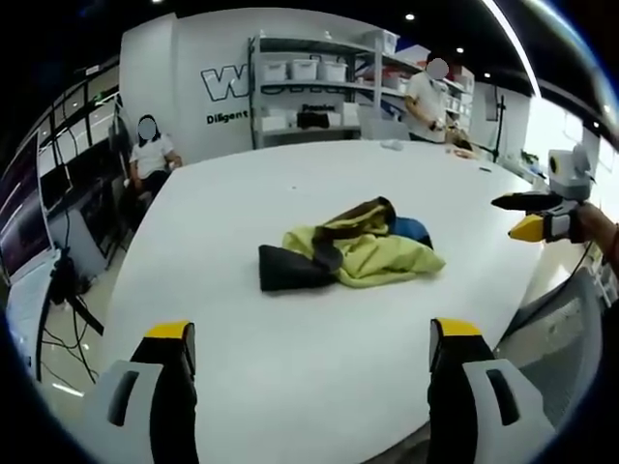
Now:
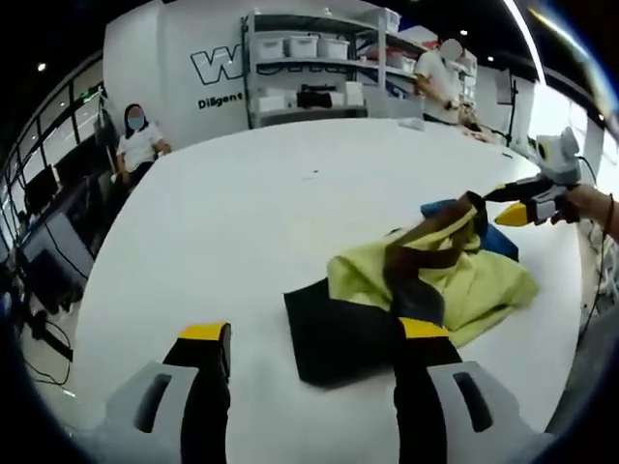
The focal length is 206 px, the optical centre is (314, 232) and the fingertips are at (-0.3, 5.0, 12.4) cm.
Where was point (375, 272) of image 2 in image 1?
[307, 240]
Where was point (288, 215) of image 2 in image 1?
[272, 215]
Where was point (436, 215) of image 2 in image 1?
[352, 210]
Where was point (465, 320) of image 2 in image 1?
[364, 273]
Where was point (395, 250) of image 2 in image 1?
[319, 229]
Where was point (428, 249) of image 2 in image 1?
[338, 228]
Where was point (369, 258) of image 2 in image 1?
[305, 233]
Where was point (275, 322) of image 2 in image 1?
[251, 267]
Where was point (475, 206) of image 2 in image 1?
[382, 206]
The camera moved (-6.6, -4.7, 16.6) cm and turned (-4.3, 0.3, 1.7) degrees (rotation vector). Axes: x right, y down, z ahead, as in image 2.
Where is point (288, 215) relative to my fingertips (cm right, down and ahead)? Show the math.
Same point in image 1: (272, 215)
Lens distortion: too large to triangulate
Depth by eye ~ 28.9 cm
Right of the camera = (x - centre x) * depth / focal length = (288 - 314) * 28.9 / 206 = -3.6 cm
Down from the camera = (y - centre y) * depth / focal length = (215 - 232) * 28.9 / 206 = -2.4 cm
Offset = (right, down, depth) - fingertips = (-3.6, -2.4, 28.9) - (-0.3, 5.0, 12.4) = (-3.3, -7.4, 16.5) cm
Between the fingers? no
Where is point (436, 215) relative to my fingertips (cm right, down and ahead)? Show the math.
Same point in image 1: (352, 210)
Lens distortion: too large to triangulate
Depth by eye ~ 18.2 cm
Right of the camera ~ 12.4 cm
Down from the camera ~ -1.8 cm
Offset = (right, down, depth) - fingertips = (12.4, -1.8, 18.2) - (-0.3, 5.0, 12.4) = (12.7, -6.8, 5.8) cm
Between the fingers? no
